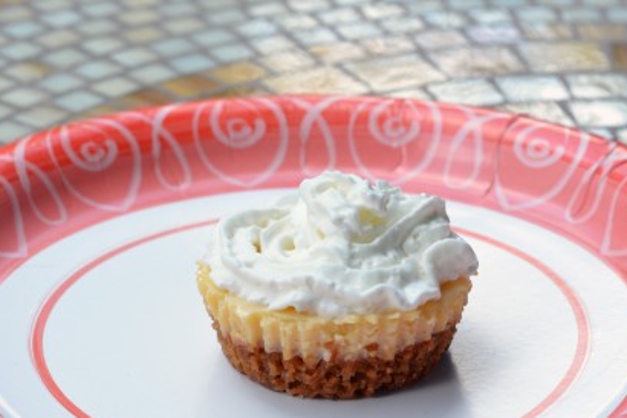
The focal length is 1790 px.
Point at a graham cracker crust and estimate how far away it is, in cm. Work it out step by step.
Pixel: (335, 369)
Edges: (237, 369), (436, 363)
Size in pixels = sqrt((436 - 237)^2 + (369 - 363)^2) = 199 px
True size ≈ 4.9 cm
Depth = focal length * true size / size in pixels = 1790 * 4.9 / 199 = 44.1 cm
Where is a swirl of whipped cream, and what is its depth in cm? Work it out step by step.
Pixel: (341, 248)
Edges: (204, 257), (467, 245)
Size in pixels = sqrt((467 - 204)^2 + (257 - 245)^2) = 263 px
True size ≈ 6.4 cm
Depth = focal length * true size / size in pixels = 1790 * 6.4 / 263 = 43.6 cm
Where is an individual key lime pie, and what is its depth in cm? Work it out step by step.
Pixel: (338, 288)
Edges: (207, 303), (476, 270)
Size in pixels = sqrt((476 - 207)^2 + (303 - 270)^2) = 271 px
True size ≈ 6.6 cm
Depth = focal length * true size / size in pixels = 1790 * 6.6 / 271 = 43.6 cm
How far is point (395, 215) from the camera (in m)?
0.448
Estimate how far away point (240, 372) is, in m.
0.450
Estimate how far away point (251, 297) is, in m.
0.435
